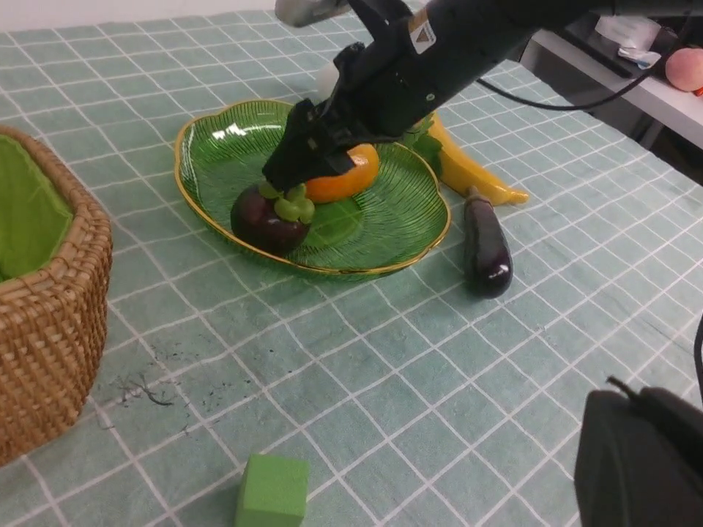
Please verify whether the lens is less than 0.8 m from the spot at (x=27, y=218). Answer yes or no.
yes

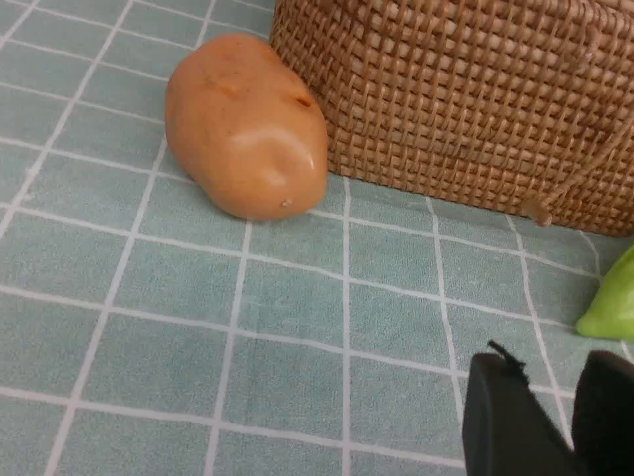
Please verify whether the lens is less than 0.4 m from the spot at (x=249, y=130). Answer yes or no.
yes

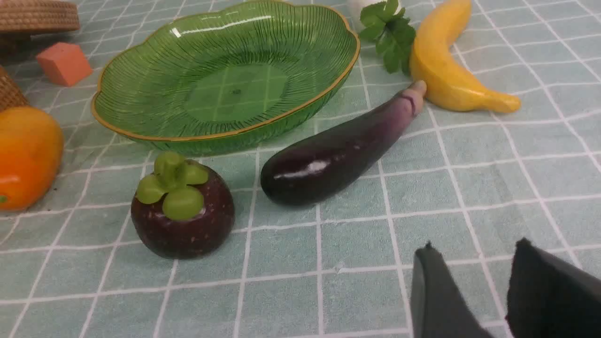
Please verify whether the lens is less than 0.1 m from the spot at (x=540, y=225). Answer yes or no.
no

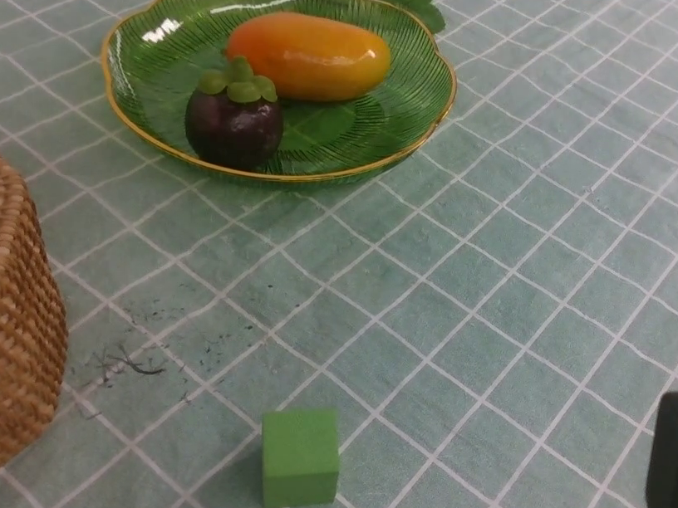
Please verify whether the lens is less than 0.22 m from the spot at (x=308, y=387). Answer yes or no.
no

